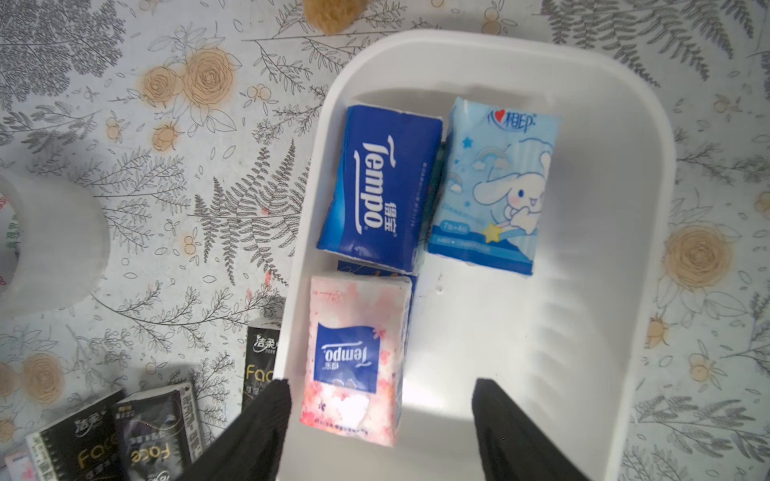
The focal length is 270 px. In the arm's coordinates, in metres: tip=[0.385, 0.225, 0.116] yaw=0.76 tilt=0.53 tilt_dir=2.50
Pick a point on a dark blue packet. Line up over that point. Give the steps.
Dark blue packet: pixel (381, 187)
Where the gripper would land: (389, 358)
Gap right in the image ≈ -0.005 m
Gap up in the image ≈ 0.076 m
Image right, in the arm's axes = (cos(yaw), sin(yaw)) = (cos(0.76), sin(0.76)) = (0.725, 0.689)
Image up, in the arm's axes = (-sin(yaw), cos(yaw)) = (-0.689, 0.725)
Move = gap right · image right + gap up · image up = -0.005 · (0.725, 0.689) + 0.076 · (-0.689, 0.725) = (-0.056, 0.052) m
New position = tip + move = (0.385, 0.225) + (-0.056, 0.052) = (0.329, 0.277) m
Length of the move = √((-0.056)² + 0.052²) = 0.076 m
Lined up before the move (within 0.02 m)? 0.076 ≥ 0.02, so no
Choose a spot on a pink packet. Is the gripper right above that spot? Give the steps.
Pink packet: pixel (354, 358)
Where the gripper would land: (389, 358)
Gap right in the image ≈ -0.018 m
Gap up in the image ≈ -0.001 m
Image right, in the arm's axes = (cos(yaw), sin(yaw)) = (cos(0.76), sin(0.76)) = (0.725, 0.689)
Image up, in the arm's axes = (-sin(yaw), cos(yaw)) = (-0.689, 0.725)
Move = gap right · image right + gap up · image up = -0.018 · (0.725, 0.689) + (-0.001) · (-0.689, 0.725) = (-0.012, -0.013) m
New position = tip + move = (0.385, 0.225) + (-0.012, -0.013) = (0.373, 0.212) m
Length of the move = √((-0.012)² + (-0.013)²) = 0.018 m
Lined up (within 0.02 m)? 0.018 < 0.02, so yes
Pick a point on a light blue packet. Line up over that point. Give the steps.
Light blue packet: pixel (495, 183)
Where the gripper would land: (389, 358)
Gap right in the image ≈ 0.049 m
Gap up in the image ≈ 0.078 m
Image right, in the arm's axes = (cos(yaw), sin(yaw)) = (cos(0.76), sin(0.76)) = (0.725, 0.689)
Image up, in the arm's axes = (-sin(yaw), cos(yaw)) = (-0.689, 0.725)
Move = gap right · image right + gap up · image up = 0.049 · (0.725, 0.689) + 0.078 · (-0.689, 0.725) = (-0.018, 0.090) m
New position = tip + move = (0.385, 0.225) + (-0.018, 0.090) = (0.367, 0.315) m
Length of the move = √((-0.018)² + 0.090²) = 0.092 m
Lined up before the move (within 0.02 m)? 0.092 ≥ 0.02, so no
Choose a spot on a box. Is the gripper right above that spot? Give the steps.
Box: pixel (542, 333)
Where the gripper would land: (389, 358)
Gap right in the image ≈ 0.098 m
Gap up in the image ≈ -0.001 m
Image right, in the arm's axes = (cos(yaw), sin(yaw)) = (cos(0.76), sin(0.76)) = (0.725, 0.689)
Image up, in the arm's axes = (-sin(yaw), cos(yaw)) = (-0.689, 0.725)
Move = gap right · image right + gap up · image up = 0.098 · (0.725, 0.689) + (-0.001) · (-0.689, 0.725) = (0.072, 0.067) m
New position = tip + move = (0.385, 0.225) + (0.072, 0.067) = (0.457, 0.292) m
Length of the move = √(0.072² + 0.067²) = 0.098 m
Lined up (within 0.02 m)? 0.098 ≥ 0.02, so no
